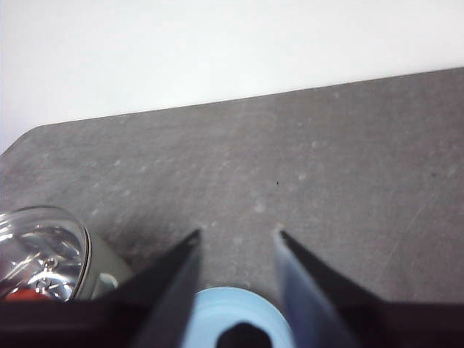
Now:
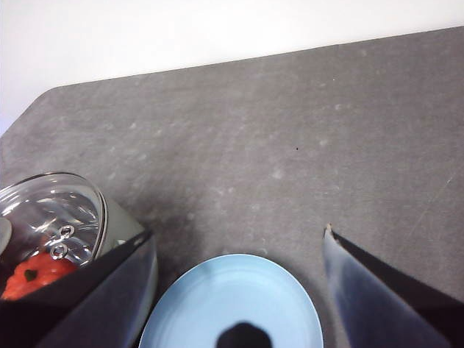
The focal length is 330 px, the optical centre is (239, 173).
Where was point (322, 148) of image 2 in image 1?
[301, 182]
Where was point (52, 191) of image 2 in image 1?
[36, 226]
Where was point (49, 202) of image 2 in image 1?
[33, 237]
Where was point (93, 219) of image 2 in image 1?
[77, 255]
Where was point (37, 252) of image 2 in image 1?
[16, 289]
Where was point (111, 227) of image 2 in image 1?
[94, 263]
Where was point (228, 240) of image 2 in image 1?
[211, 273]
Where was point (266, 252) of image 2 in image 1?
[249, 285]
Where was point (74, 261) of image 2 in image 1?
[54, 299]
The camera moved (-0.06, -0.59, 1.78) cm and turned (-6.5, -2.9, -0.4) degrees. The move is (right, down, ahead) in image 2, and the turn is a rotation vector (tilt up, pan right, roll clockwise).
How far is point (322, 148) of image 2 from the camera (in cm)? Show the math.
Match in image 1: (301, 182)
Lens distortion: small
Without the rotation = (301, 182) rotated by (6.5, 2.9, 0.4) degrees = (319, 145)
Disparity in x = 319 − 322 = -3 px, too small to triangulate
Estimated depth ≈ 50.2 cm
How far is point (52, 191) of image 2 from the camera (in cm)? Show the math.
Match in image 1: (36, 226)
Lens distortion: small
Without the rotation = (36, 226) rotated by (6.5, 2.9, 0.4) degrees = (60, 186)
Disparity in x = 60 − 52 = 8 px, too small to triangulate
Estimated depth ≈ 42.7 cm
